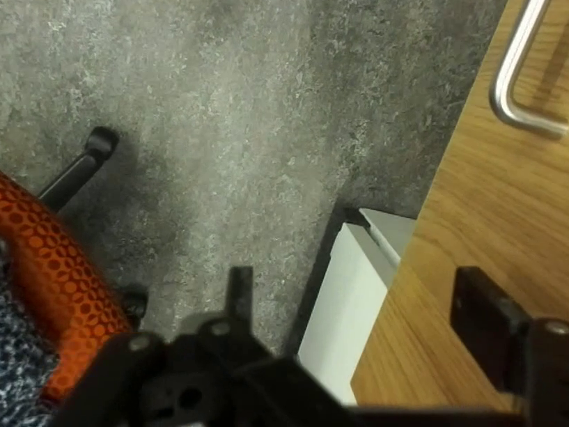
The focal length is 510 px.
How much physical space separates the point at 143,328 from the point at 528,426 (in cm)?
105.0

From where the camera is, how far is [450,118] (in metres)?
0.961

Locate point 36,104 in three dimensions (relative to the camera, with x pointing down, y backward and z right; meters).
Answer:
(-0.195, -0.901, -0.446)

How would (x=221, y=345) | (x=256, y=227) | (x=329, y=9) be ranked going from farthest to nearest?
(x=256, y=227) → (x=329, y=9) → (x=221, y=345)

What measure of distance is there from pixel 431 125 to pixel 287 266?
378 millimetres

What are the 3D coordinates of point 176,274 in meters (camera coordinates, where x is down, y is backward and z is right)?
(0.122, -1.003, -0.215)

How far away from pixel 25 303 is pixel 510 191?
0.437 m

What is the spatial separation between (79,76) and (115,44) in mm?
86

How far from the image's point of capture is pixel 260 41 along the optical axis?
2.911 ft

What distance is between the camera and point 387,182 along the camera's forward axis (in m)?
0.983

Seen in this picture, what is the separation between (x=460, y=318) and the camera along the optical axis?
16.3 cm

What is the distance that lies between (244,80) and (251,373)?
85.4cm

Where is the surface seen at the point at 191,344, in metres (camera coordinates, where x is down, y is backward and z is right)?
(0.031, -0.120, -0.022)

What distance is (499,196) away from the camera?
0.218m

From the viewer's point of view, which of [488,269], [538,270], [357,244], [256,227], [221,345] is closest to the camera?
[221,345]

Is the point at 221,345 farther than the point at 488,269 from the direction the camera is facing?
No

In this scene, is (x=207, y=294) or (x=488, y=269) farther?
(x=207, y=294)

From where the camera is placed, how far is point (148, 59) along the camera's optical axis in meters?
0.886

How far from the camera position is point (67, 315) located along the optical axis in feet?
1.631

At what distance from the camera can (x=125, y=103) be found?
90.6cm

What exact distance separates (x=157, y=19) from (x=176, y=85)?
0.367 feet

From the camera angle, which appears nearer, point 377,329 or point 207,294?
point 377,329

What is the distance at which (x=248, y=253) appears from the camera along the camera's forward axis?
3.278 ft
